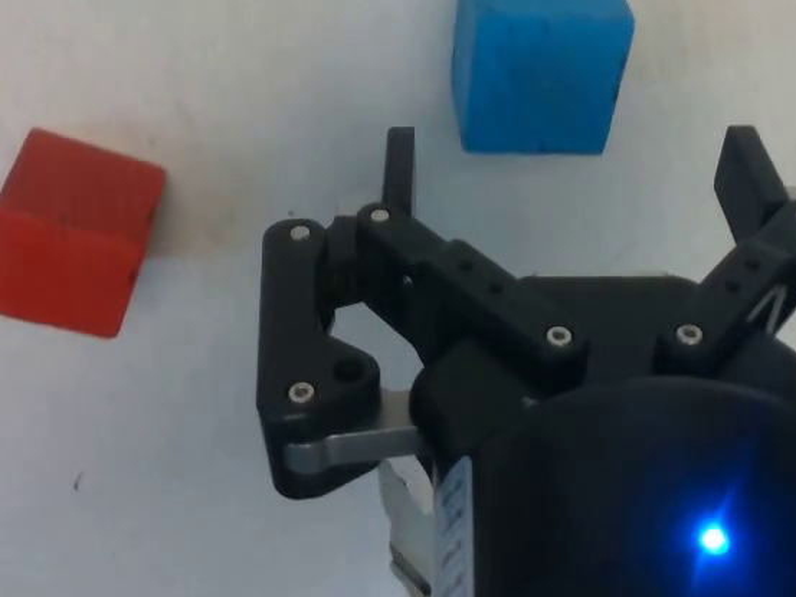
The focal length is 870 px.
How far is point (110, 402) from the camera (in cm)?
42.1
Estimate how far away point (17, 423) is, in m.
0.424
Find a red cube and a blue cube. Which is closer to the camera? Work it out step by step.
Red cube: pixel (75, 233), depth ≈ 29.6 cm
Blue cube: pixel (537, 48), depth ≈ 26.6 cm
Depths: 26.6 < 29.6
Answer: blue cube
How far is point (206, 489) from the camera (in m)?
0.474
